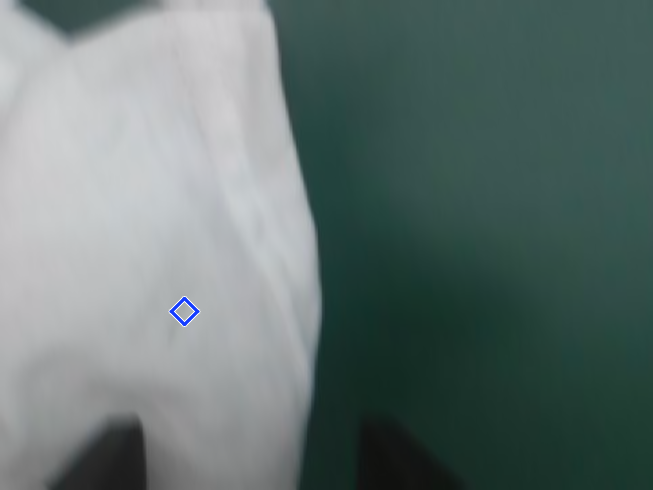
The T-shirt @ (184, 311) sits 31 millimetres from the gripper's fingertips.
